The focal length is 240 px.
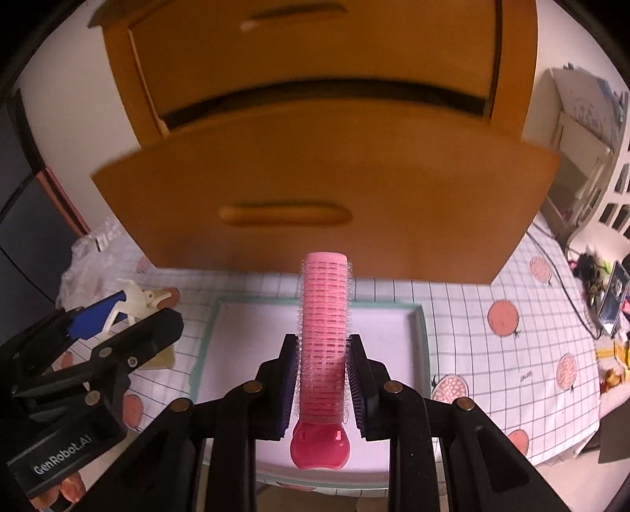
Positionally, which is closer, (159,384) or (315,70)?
(315,70)

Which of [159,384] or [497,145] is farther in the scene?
[159,384]

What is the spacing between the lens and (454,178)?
4.73 inches

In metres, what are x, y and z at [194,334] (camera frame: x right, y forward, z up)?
(-0.192, 0.330, -0.089)

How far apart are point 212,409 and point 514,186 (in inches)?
7.67

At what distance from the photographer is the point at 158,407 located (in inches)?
10.31

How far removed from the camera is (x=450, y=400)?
9.59 inches

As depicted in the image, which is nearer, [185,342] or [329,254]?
[329,254]

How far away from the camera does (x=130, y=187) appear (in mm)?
150

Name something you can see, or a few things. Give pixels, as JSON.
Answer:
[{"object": "worktop", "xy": [523, 354]}]

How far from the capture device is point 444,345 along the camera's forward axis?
287 mm

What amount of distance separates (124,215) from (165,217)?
60 mm

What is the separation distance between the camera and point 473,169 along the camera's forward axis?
0.112 meters

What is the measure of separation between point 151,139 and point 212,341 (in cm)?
29.7

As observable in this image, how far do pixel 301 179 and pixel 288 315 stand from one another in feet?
0.751

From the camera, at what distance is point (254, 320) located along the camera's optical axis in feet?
1.100

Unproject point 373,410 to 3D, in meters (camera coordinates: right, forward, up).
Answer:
(0.017, 0.068, -0.043)

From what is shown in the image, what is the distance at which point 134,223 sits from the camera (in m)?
0.187
